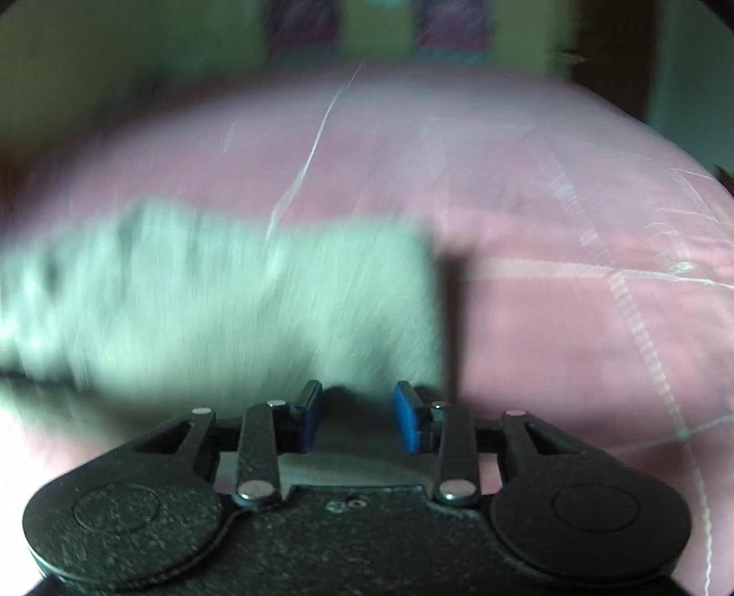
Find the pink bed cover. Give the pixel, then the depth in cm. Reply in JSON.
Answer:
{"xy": [573, 321], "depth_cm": 19.0}

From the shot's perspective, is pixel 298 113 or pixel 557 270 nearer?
pixel 557 270

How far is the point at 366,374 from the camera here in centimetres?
15.5

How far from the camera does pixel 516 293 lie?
0.683 feet

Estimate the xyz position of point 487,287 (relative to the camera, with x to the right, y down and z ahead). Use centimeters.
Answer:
(8.0, -1.6, 21.3)

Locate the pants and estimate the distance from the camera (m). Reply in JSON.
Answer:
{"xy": [275, 293], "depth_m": 0.205}

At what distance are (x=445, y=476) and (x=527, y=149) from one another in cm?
44.7

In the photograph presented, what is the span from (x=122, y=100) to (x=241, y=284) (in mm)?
1311

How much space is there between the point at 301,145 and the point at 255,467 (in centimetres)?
41.9

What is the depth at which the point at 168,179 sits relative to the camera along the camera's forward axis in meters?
0.378

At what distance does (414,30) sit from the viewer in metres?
1.278

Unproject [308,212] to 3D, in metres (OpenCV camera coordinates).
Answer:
(-0.048, -0.086, 0.283)

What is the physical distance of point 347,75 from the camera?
2.556ft

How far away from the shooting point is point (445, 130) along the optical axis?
0.417m

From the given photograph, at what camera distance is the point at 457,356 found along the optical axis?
0.583 feet

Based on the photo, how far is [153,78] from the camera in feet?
3.138

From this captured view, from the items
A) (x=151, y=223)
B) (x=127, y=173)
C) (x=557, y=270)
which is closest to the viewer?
(x=557, y=270)

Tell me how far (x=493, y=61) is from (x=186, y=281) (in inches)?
74.65

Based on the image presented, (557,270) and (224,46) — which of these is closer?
(557,270)
